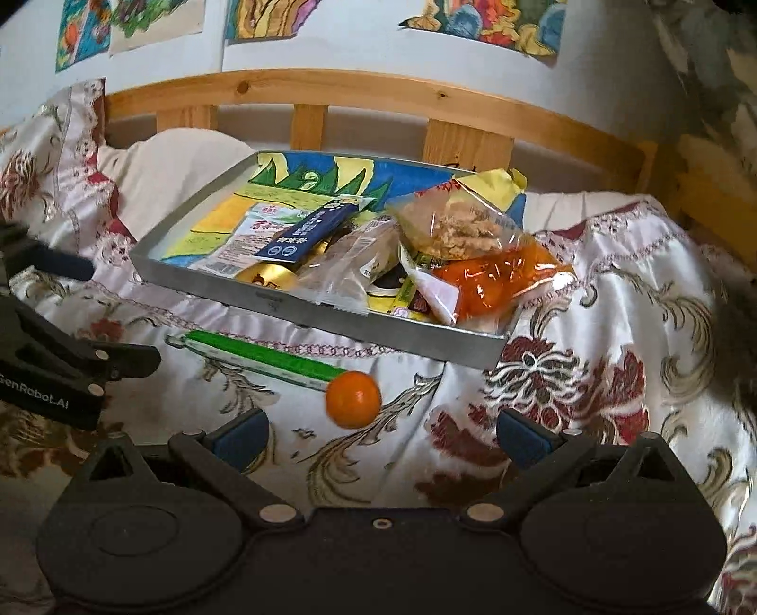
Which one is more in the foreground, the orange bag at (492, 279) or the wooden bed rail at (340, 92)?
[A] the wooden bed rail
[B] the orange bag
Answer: [B]
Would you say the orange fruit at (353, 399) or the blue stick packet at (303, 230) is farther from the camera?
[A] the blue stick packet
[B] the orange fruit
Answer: [A]
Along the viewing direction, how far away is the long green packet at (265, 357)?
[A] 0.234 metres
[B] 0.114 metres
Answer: [A]
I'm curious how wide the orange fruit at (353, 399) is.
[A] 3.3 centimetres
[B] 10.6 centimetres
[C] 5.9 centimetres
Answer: [A]
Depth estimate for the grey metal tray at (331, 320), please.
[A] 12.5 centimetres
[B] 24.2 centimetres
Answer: [B]
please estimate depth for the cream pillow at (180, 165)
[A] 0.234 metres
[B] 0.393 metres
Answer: [B]
